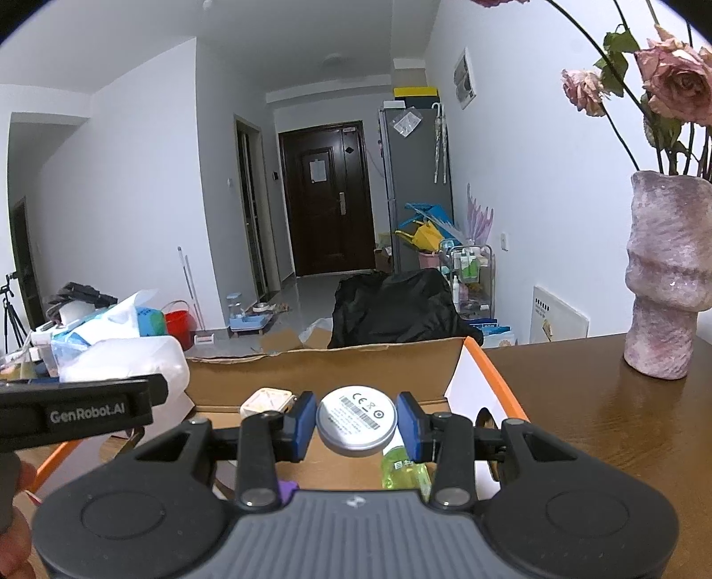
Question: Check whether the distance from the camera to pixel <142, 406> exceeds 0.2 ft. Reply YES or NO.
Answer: YES

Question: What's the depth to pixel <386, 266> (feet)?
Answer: 13.3 ft

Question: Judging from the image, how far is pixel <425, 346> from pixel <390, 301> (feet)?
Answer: 3.5 ft

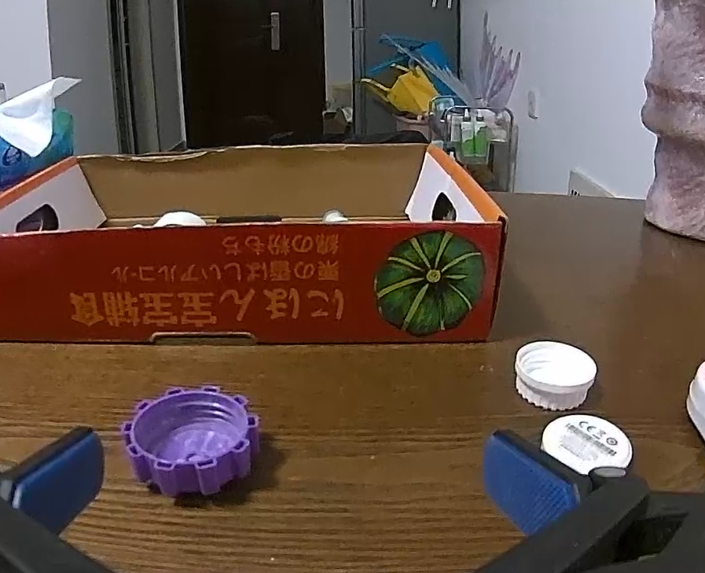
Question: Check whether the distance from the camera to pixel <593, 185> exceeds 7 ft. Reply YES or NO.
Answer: NO

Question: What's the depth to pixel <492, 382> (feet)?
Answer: 1.0 ft

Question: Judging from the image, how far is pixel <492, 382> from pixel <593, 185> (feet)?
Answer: 4.0 ft

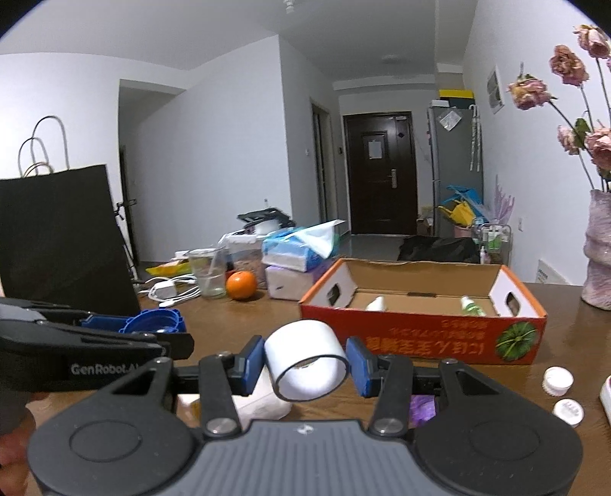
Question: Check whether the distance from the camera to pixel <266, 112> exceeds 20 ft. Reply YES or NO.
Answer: NO

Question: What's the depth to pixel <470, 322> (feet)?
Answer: 1.0 ft

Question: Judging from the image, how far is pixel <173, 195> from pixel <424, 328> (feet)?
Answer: 12.2 ft

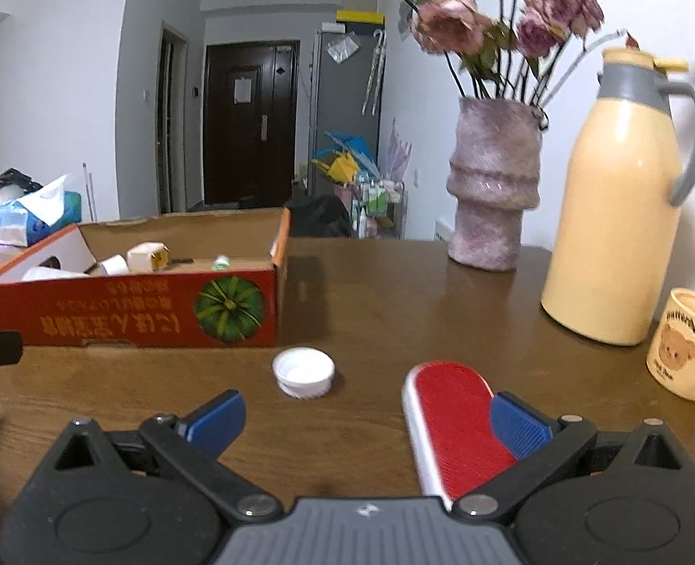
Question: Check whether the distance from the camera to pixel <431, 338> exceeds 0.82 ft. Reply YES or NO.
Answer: YES

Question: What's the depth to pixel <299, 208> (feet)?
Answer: 5.1 ft

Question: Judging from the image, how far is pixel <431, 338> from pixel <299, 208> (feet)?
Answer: 4.3 ft

